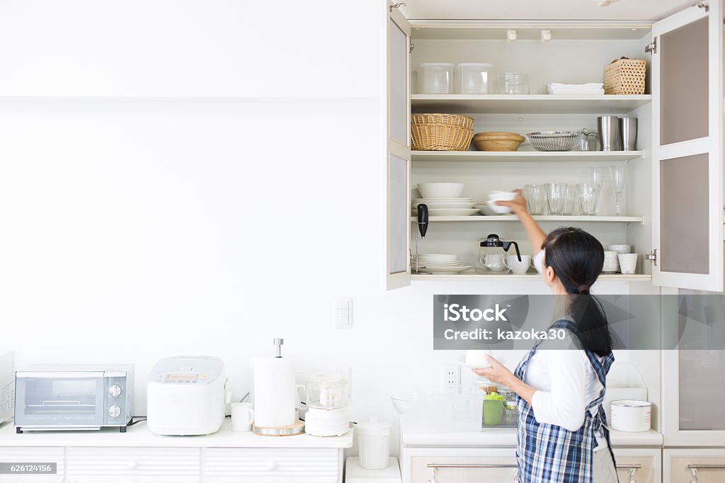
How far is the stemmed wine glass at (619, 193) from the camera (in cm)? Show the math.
Edges: (617, 165), (620, 215)
Actual size: about 21.0 cm
Apparent size = sqrt((620 - 617)^2 + (215 - 165)^2) = 50 px
Focal length: about 630 px
Depth = focal length * actual size / apparent size = 630 * 21.0 / 50 = 264.6 cm
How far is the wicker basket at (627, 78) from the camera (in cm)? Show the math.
Edges: (603, 76), (646, 76)
Actual size: about 17.1 cm
Apparent size = 646 - 603 = 43 px
Depth = focal length * actual size / apparent size = 630 * 17.1 / 43 = 250.5 cm
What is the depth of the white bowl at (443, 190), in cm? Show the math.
Edges: (418, 190), (463, 190)
Actual size: about 18.3 cm
Apparent size = 463 - 418 = 45 px
Depth = focal length * actual size / apparent size = 630 * 18.3 / 45 = 256.2 cm
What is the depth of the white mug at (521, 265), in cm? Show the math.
Edges: (505, 263), (531, 263)
Actual size: about 10.4 cm
Apparent size = 531 - 505 = 26 px
Depth = focal length * actual size / apparent size = 630 * 10.4 / 26 = 252.0 cm
